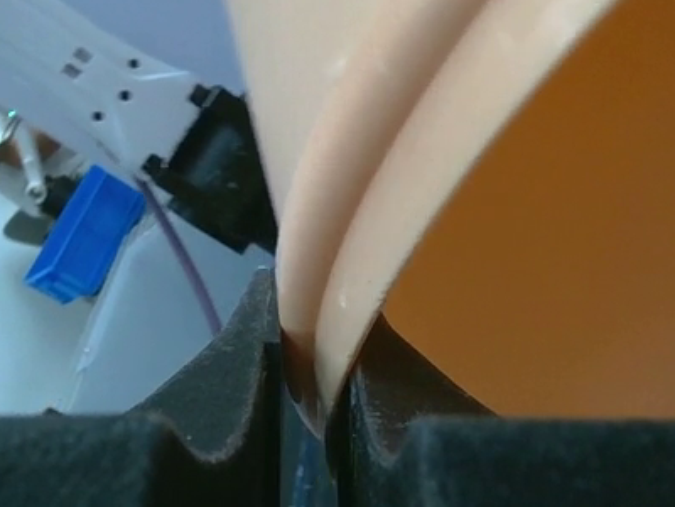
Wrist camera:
Query: Where along the depth axis is the point at <112, 80>, counting from the camera?
a. 79.4 cm
b. 19.3 cm
c. 39.2 cm
Result: c
Query: Tell me the distance between the point at <112, 80> and the point at <618, 448>.
a. 85.7 cm
b. 39.7 cm
Result: b
Query: need distance the point at <397, 387> to the point at <232, 333>
a. 2.9 cm
b. 1.3 cm
Result: a
Query: Please compare the point at <159, 379> and the point at <618, 448> and say which is nearer to the camera.
a. the point at <159, 379>
b. the point at <618, 448>
Result: b
Query: camera to the point at <228, 382> distance pls
a. 8.6 cm
b. 17.8 cm
Result: a
Query: Relative to the camera, is the point at <61, 252> nearer than the point at <397, 387>?
a. Yes
b. No
Result: b
Query: What's the z-distance of the point at <232, 333> from the camera?
a. 10.4 cm
b. 5.9 cm
c. 32.4 cm
d. 18.4 cm
Result: a
Query: What distance separates the point at <61, 252> from the point at <228, 382>?
a. 207.8 cm
b. 123.0 cm
c. 43.1 cm
d. 72.8 cm
Result: b
